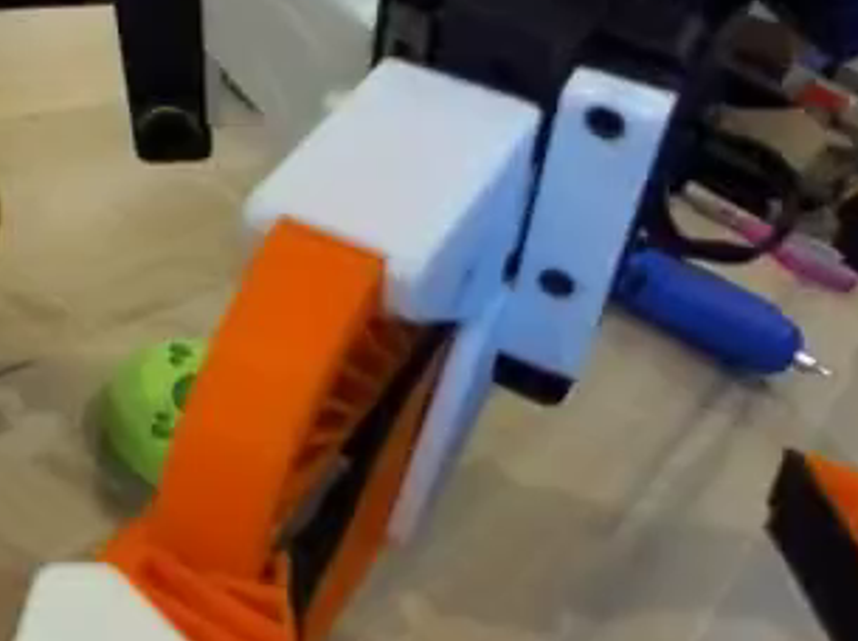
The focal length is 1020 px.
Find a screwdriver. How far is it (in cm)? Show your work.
Pixel: (687, 299)
Opposite edges: (709, 355), (743, 291)
Size in the image = sqrt((743 - 709)^2 + (355 - 291)^2) = 72 px
Real size ≈ 4.4 cm
Depth = focal length * real size / size in the image = 1020 * 4.4 / 72 = 62.3 cm
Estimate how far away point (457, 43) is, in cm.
18.2
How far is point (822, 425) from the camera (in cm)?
64.1
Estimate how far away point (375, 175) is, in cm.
15.2
